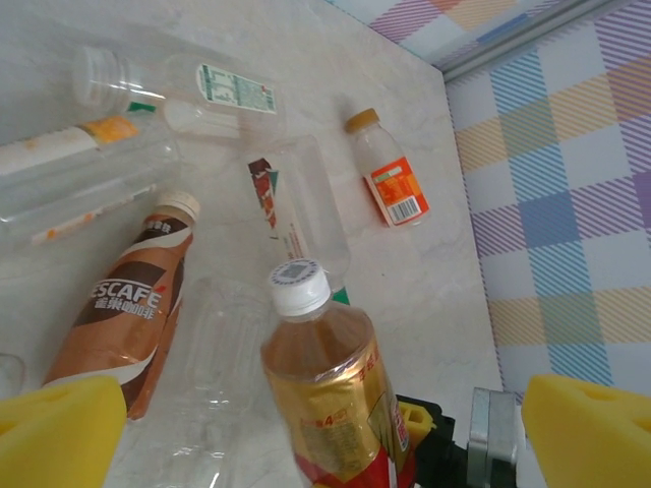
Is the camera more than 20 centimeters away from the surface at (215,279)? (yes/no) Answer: Yes.
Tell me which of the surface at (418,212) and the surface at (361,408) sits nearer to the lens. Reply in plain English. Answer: Comparing the surface at (418,212) with the surface at (361,408), the nearer to the camera is the surface at (361,408).
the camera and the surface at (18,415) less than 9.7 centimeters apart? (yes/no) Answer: Yes.
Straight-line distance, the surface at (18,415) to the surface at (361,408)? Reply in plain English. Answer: A string stretched from the surface at (18,415) to the surface at (361,408) would measure 16.4 centimeters.
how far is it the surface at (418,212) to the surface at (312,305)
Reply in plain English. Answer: The surface at (312,305) lies at a distance from the surface at (418,212) of about 32.8 centimeters.
